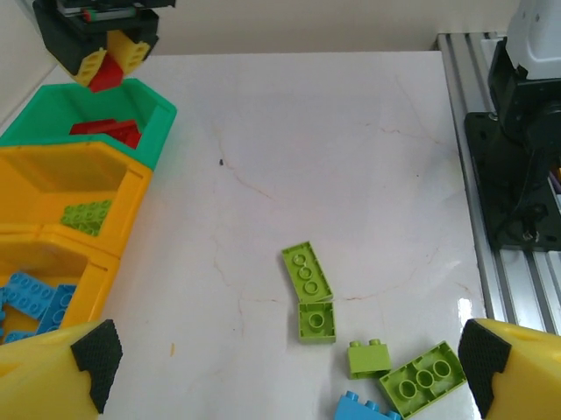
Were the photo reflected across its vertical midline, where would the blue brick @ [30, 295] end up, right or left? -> right
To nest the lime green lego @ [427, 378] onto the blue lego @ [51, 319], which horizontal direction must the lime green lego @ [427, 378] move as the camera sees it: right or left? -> left
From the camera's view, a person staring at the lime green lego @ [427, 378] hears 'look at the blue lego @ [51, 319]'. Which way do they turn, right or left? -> left
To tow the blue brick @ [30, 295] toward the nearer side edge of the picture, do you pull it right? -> no
